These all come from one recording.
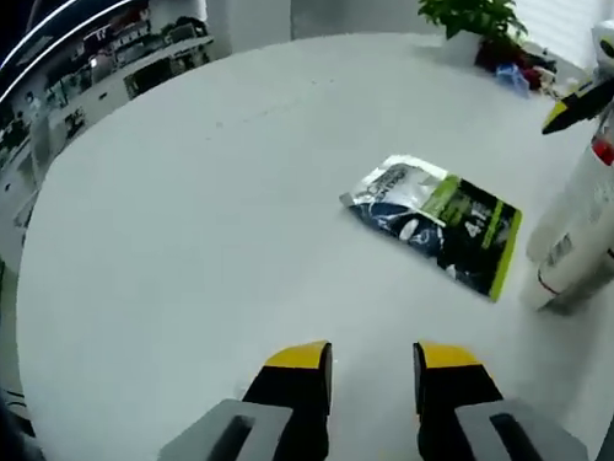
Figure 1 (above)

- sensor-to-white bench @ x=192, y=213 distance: 9.8in
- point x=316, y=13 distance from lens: 89.6in
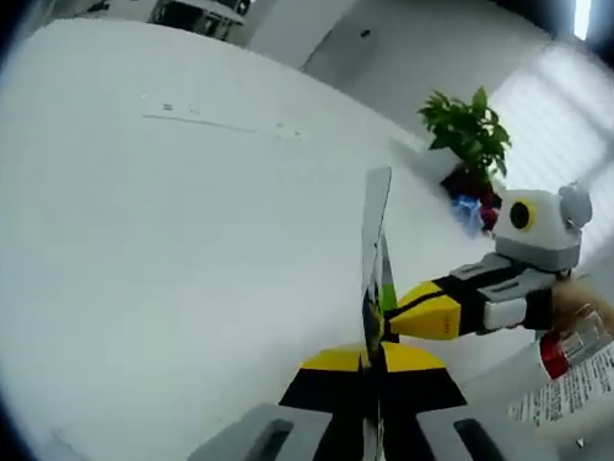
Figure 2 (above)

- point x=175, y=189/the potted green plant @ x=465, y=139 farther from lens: the potted green plant @ x=465, y=139
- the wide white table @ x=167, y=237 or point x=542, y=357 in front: point x=542, y=357
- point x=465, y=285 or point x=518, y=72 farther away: point x=518, y=72
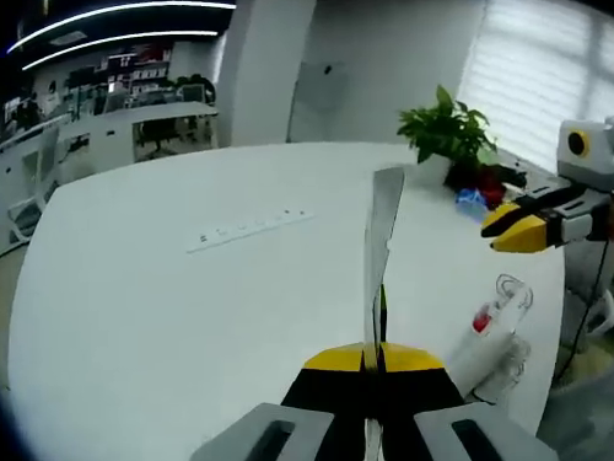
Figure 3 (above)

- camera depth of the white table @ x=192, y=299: 13.4in
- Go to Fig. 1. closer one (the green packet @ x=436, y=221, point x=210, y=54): the green packet @ x=436, y=221
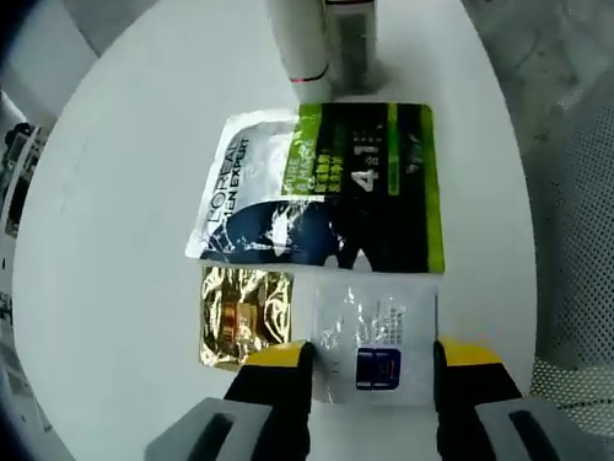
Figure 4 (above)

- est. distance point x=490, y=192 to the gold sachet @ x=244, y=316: 6.7in
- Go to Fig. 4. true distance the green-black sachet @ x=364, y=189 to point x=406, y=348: 3.6in
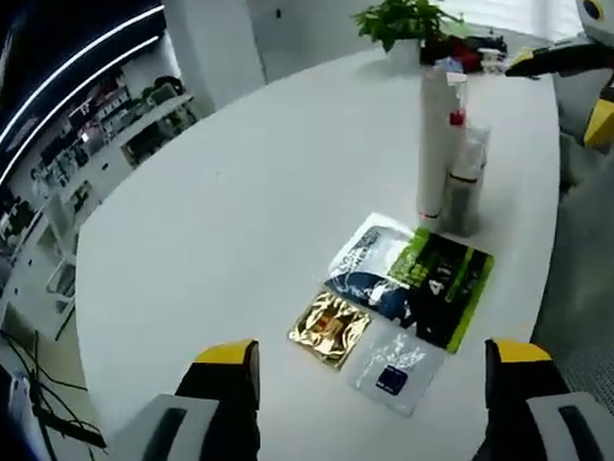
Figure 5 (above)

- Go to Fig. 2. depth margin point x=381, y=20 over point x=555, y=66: 43.1in
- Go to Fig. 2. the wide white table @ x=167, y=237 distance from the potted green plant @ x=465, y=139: 31.4in
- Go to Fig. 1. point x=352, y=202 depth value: 9.1in
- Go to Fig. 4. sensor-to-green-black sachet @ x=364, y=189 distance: 5.9in
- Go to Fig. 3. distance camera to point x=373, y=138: 103.4in
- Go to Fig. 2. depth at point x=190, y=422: 4.1in
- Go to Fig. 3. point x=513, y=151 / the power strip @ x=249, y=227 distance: 86.0in
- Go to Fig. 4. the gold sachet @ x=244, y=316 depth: 5.8in
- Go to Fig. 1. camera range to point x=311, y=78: 18.7in
